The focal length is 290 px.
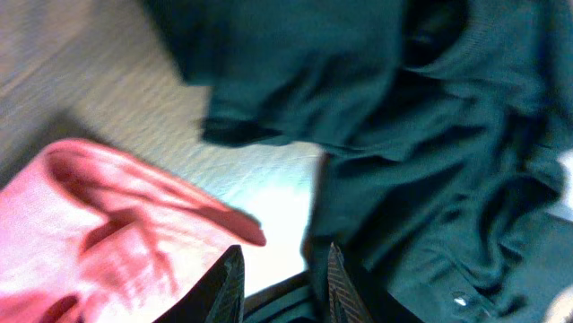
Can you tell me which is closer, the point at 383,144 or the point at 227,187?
the point at 383,144

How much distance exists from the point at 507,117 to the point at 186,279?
23.4 centimetres

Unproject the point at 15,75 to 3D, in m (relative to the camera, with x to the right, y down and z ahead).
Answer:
(-0.141, -0.045, 0.150)

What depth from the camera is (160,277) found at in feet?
0.594

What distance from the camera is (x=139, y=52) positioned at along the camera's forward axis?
15.8cm

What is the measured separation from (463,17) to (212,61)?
128mm

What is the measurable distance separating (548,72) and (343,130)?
0.118 metres

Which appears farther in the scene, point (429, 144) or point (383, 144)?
point (429, 144)

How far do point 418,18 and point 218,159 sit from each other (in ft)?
0.451

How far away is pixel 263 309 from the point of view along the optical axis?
0.673 ft

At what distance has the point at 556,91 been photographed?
167 mm

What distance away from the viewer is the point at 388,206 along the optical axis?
191 mm

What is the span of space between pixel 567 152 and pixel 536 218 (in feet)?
0.185

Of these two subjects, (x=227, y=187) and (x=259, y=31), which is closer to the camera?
(x=259, y=31)

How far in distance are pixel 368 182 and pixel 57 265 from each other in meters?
0.191

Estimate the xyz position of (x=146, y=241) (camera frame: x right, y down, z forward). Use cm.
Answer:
(-8.5, 4.9, 17.5)

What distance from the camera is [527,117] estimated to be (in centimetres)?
18.2

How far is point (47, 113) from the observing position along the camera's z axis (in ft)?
0.513

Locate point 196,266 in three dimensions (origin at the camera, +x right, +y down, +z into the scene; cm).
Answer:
(-6.0, 7.0, 19.5)

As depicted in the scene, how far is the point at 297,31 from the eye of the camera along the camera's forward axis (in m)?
0.160

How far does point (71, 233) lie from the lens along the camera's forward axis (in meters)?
0.162
